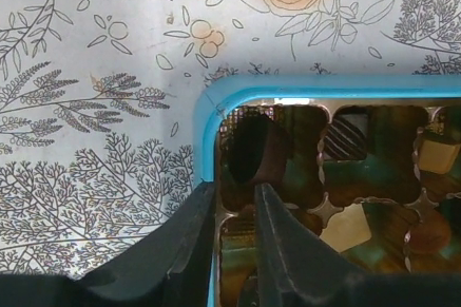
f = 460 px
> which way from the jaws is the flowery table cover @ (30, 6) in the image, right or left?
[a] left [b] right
a
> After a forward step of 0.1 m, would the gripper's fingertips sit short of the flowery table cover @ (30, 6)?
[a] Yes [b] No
b
